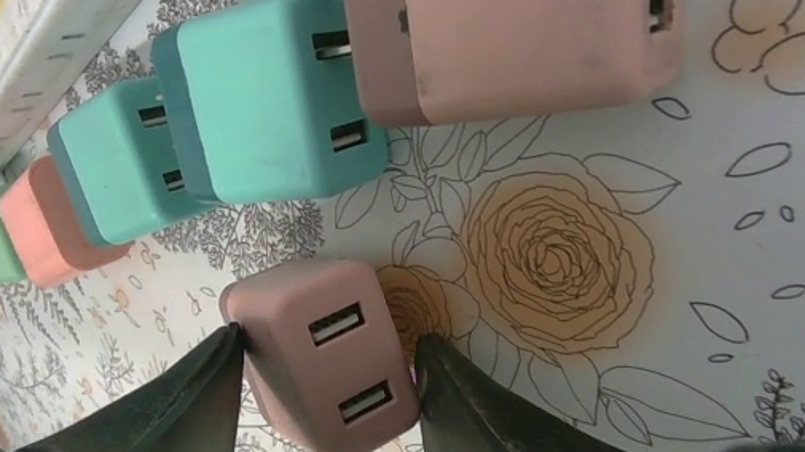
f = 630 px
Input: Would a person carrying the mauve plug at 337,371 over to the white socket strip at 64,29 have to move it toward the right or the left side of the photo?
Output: Left
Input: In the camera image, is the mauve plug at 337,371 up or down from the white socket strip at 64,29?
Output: Down
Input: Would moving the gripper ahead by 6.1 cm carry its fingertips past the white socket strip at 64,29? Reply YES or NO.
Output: NO
